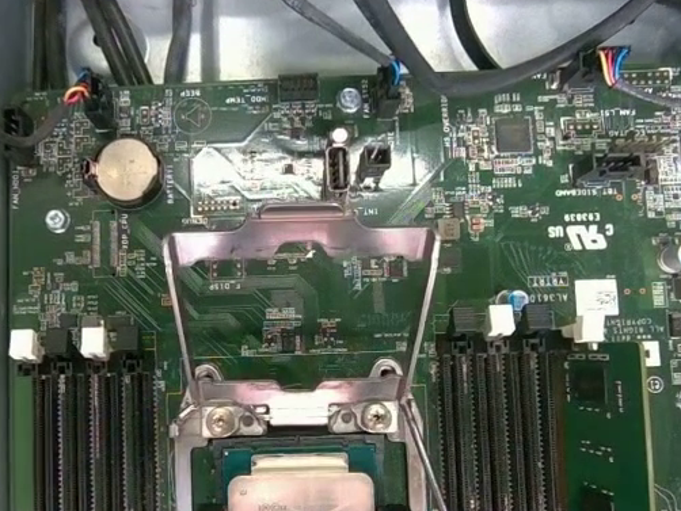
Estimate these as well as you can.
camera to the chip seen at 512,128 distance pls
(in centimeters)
I'd say 17.0 cm.
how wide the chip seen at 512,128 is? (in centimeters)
Around 1.1 cm across.
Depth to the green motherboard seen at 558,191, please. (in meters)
0.168 m from the camera.
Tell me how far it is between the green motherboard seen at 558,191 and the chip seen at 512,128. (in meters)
Around 0.025 m, point to point.
